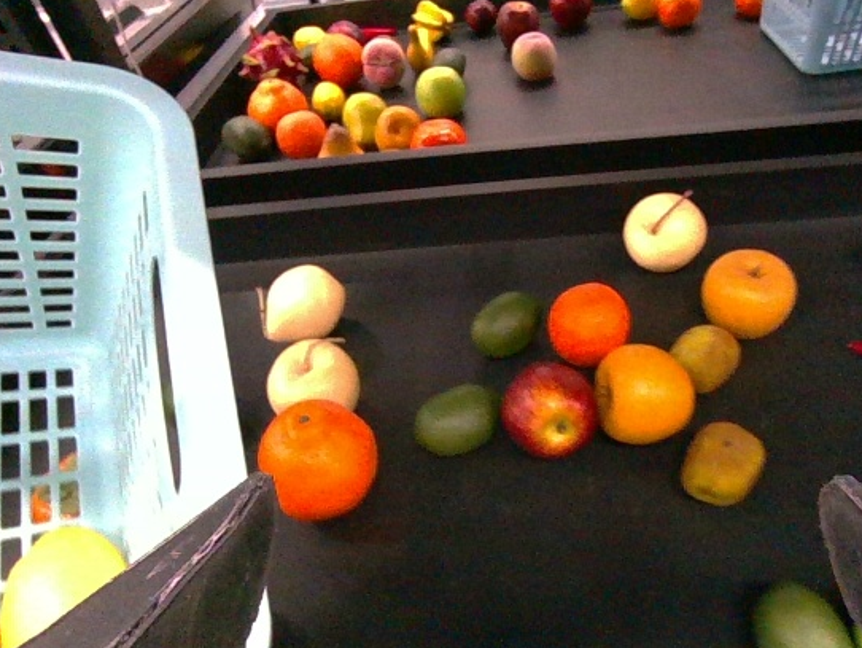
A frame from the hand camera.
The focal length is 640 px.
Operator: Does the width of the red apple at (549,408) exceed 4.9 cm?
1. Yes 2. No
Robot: 1
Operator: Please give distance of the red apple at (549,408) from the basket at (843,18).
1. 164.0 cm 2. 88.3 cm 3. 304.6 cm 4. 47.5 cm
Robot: 2
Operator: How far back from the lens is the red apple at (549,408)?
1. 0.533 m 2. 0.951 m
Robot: 1
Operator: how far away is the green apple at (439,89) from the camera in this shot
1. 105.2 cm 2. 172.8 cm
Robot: 1
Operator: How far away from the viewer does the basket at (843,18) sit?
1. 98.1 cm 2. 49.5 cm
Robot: 1
